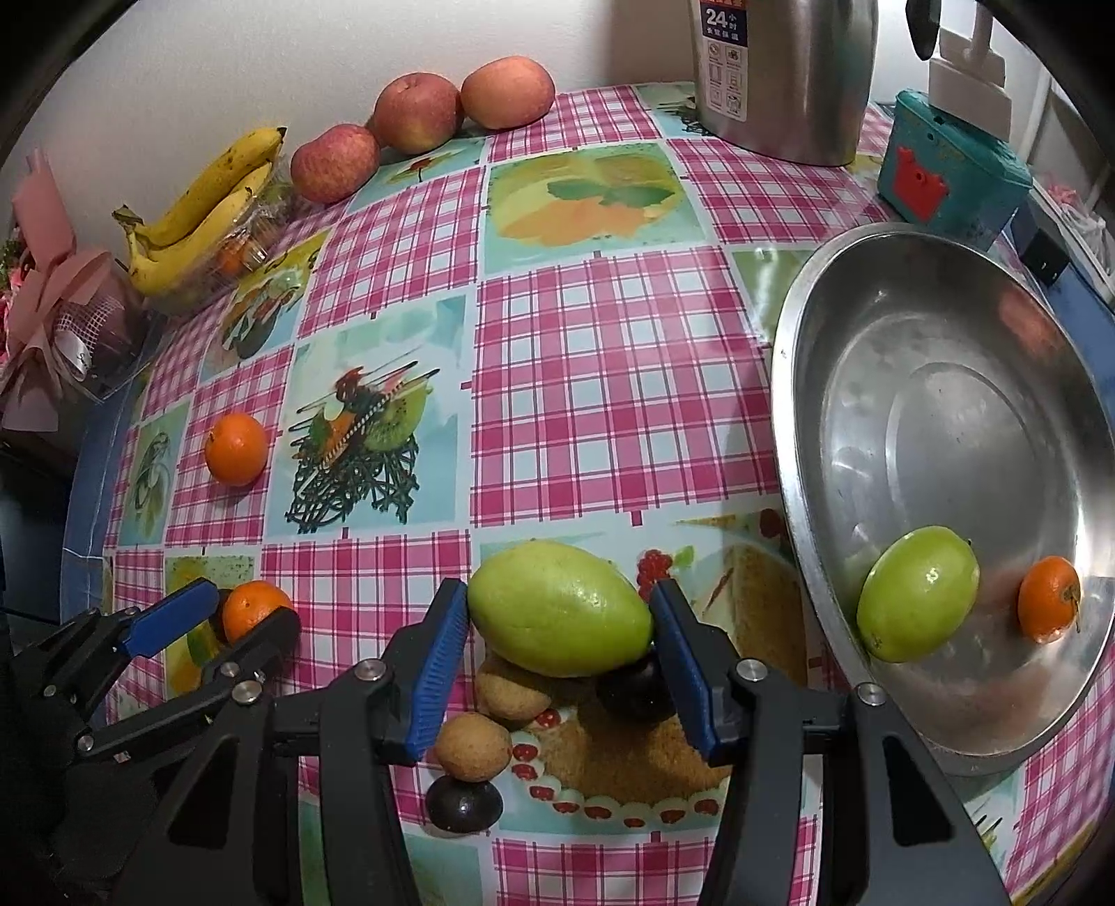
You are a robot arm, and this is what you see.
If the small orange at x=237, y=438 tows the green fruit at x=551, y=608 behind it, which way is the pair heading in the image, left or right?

left

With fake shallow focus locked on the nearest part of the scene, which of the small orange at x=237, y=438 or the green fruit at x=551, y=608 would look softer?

the small orange

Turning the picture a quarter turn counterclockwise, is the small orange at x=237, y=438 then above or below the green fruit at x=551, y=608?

below

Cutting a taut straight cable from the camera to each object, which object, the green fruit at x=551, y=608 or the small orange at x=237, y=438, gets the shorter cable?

the green fruit

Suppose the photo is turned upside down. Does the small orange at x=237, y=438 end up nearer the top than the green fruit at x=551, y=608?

no

